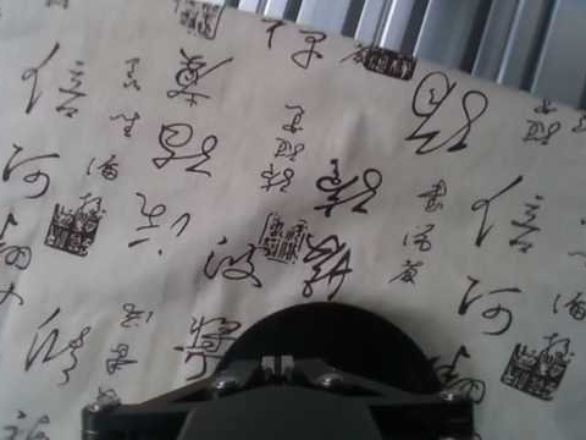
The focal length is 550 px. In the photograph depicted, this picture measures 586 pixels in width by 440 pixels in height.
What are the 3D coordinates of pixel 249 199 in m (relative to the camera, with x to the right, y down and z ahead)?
(-0.027, -0.013, 0.348)

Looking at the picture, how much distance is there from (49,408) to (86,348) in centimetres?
4.5

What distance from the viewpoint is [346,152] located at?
0.344 metres

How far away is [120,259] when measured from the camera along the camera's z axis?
35.5 centimetres

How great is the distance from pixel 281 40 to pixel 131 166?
125 mm

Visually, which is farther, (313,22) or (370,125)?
(313,22)

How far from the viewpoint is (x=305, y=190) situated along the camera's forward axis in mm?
345

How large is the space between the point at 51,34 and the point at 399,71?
0.731ft

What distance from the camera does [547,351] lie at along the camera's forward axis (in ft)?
1.117

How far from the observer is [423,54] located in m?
0.363

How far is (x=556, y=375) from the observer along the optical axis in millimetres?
341

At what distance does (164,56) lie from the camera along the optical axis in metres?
0.350

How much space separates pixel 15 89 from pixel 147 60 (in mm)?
91

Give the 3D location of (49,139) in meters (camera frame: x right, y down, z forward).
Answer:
(-0.159, -0.052, 0.359)

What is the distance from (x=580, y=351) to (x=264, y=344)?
0.192 metres

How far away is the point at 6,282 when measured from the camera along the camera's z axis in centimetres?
36.0

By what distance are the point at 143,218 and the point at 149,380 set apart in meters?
0.104

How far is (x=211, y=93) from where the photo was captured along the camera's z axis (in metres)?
0.353

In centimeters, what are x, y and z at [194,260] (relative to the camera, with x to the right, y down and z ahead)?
(-6.3, 2.6, 35.1)

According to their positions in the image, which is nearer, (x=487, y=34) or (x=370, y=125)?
(x=370, y=125)
